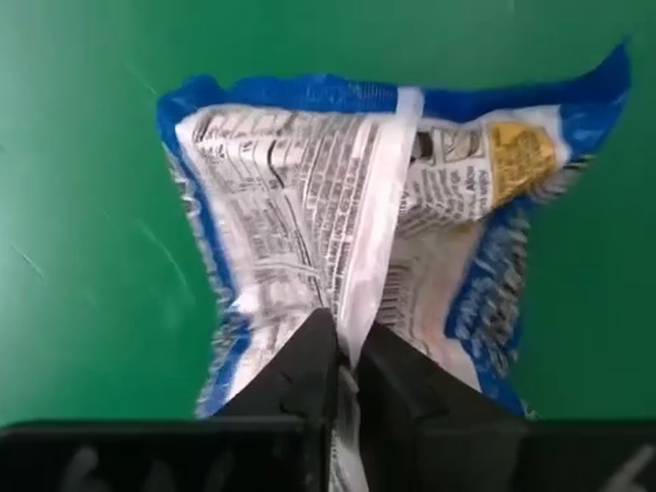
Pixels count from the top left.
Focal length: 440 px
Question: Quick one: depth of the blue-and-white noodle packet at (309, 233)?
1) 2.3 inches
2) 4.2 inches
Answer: 2

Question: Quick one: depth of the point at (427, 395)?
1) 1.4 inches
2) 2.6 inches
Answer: 2

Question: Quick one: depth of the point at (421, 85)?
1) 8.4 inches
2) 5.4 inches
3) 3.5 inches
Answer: 2

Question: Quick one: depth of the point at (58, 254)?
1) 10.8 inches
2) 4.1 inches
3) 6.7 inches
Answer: 3

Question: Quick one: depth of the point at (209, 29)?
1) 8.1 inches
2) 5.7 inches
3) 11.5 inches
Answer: 2

